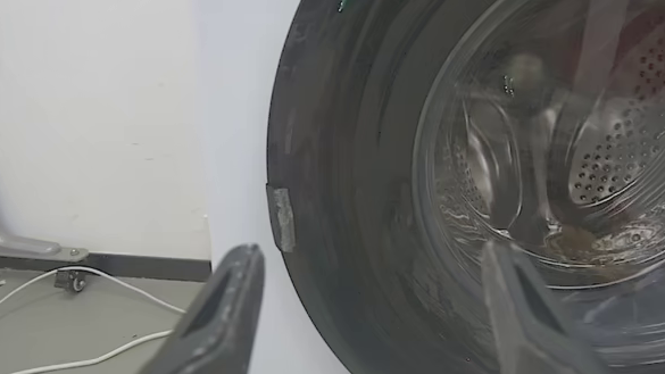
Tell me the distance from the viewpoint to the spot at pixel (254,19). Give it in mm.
378

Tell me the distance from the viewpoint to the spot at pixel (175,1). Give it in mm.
1001

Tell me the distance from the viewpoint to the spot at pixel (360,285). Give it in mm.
409

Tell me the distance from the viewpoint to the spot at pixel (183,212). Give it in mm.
1183

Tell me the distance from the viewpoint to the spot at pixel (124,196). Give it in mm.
1185

